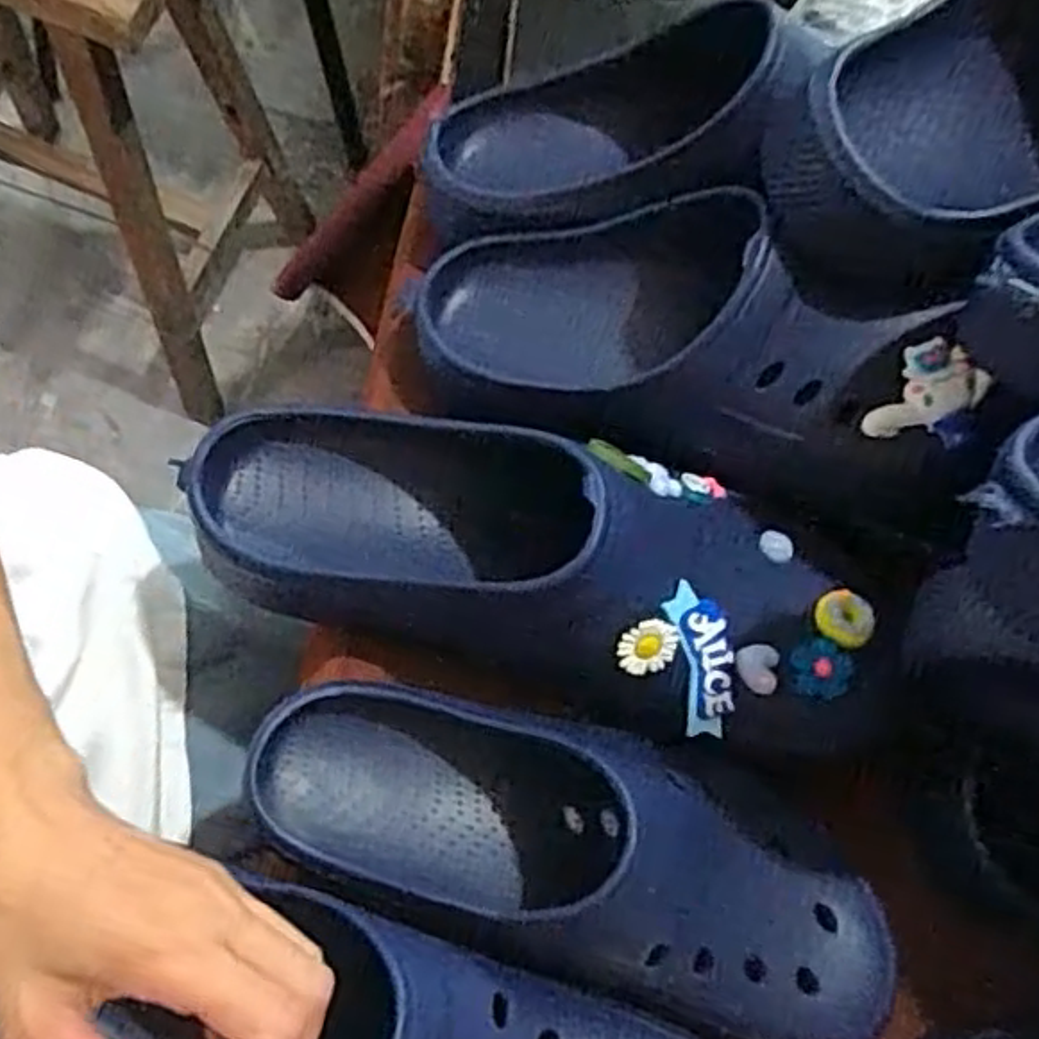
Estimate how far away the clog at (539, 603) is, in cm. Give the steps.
Endpoints: (186, 459), (897, 696)
Actual size ≈ 30.1 cm
Size in pixels = √((897 - 186)² + (696 - 459)²) = 749 px
Focal length ≈ 1010 px
Distance = focal length · actual size / size in pixels = 1010 · 30.1 / 749 = 40.6 cm
